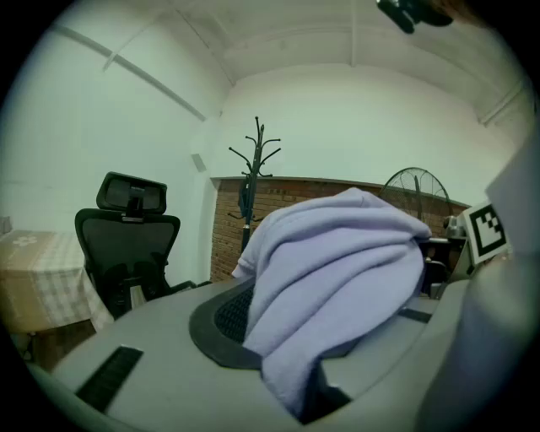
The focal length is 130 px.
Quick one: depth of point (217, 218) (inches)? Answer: Approx. 57.9 inches
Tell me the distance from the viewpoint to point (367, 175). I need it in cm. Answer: Approx. 82.9 centimetres
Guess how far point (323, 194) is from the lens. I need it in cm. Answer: Approx. 107.5 centimetres
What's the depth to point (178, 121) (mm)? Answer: Approx. 958 millimetres
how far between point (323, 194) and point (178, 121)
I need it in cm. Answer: Approx. 162.7 centimetres
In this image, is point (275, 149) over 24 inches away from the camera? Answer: Yes
